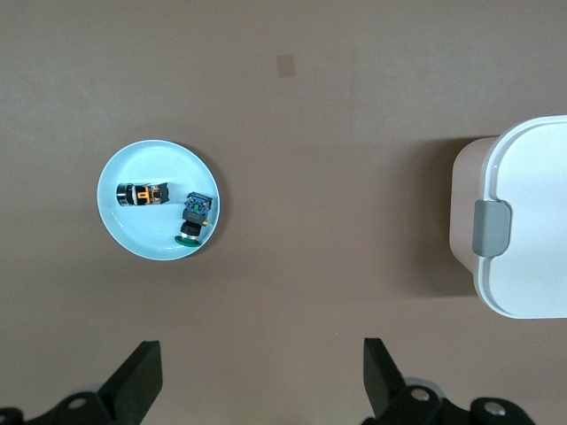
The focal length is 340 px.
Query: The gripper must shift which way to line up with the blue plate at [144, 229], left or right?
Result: left
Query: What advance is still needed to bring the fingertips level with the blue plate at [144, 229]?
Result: 378mm
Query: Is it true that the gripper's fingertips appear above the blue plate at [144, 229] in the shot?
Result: no
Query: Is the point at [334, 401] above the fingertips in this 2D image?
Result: no
